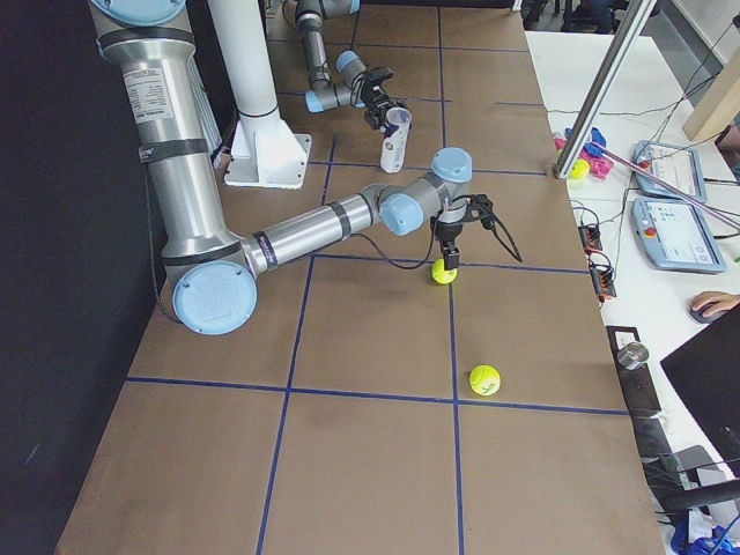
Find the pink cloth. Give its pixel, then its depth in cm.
(601, 167), 160.2 cm
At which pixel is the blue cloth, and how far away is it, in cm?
(598, 139), 169.8 cm
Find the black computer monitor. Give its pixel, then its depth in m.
(703, 375), 0.897 m
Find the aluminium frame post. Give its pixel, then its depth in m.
(582, 130), 1.282 m
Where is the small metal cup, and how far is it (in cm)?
(630, 355), 107.9 cm
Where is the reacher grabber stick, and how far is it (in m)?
(723, 214), 1.430 m
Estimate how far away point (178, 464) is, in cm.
92.8
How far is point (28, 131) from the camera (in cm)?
76.9
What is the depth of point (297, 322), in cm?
112.6
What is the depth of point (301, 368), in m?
1.055
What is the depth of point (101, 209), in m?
1.017
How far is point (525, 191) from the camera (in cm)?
140.8
